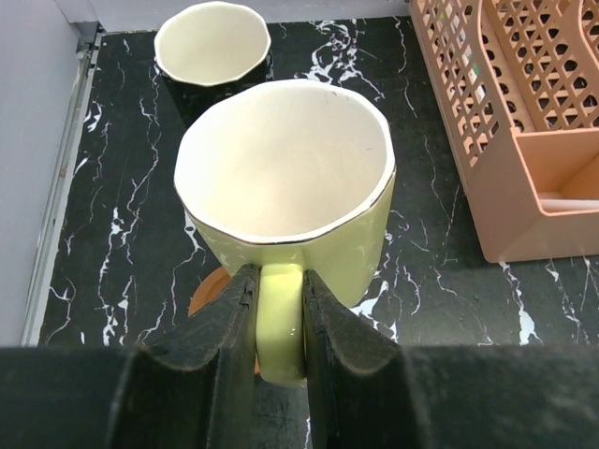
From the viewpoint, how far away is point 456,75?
37.1 cm

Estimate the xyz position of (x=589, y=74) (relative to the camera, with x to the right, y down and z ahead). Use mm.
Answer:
(224, -116, 318)

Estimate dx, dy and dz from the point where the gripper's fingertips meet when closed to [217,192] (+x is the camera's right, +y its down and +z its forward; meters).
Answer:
(-0.026, -0.032, 0.012)

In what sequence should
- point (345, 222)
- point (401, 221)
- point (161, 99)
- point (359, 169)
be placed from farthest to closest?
point (161, 99) → point (401, 221) → point (359, 169) → point (345, 222)

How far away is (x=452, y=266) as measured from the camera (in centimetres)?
33.6

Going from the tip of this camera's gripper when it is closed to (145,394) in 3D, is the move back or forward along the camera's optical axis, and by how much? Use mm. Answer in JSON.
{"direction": "back", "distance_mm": 115}

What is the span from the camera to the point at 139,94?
420 millimetres

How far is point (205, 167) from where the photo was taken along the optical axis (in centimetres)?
15.7

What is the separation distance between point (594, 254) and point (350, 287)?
278 mm

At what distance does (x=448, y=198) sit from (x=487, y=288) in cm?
8.4

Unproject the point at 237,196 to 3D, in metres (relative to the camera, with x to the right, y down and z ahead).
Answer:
(-0.026, -0.012, 0.171)

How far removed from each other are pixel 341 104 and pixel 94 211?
286mm

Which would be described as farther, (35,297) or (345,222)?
(35,297)

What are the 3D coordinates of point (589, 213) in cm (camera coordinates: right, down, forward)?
(18.3, -0.7, 25.9)

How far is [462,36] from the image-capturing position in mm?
358

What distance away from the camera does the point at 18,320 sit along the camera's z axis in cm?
35.0

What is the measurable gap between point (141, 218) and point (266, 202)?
0.218m

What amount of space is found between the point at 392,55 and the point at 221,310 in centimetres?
41.3

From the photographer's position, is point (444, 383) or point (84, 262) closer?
point (444, 383)

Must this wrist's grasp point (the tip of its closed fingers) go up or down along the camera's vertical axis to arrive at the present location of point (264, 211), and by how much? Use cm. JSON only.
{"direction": "up", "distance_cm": 2.5}

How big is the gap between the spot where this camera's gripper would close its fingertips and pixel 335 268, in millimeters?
21

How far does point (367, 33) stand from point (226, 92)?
0.825 ft

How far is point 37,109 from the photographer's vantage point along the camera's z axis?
401 mm

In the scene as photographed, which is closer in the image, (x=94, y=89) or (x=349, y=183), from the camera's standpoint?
(x=349, y=183)

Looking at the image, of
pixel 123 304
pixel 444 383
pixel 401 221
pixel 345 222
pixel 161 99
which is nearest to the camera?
pixel 444 383

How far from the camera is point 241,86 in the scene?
276 millimetres

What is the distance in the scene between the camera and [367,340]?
3.22 inches
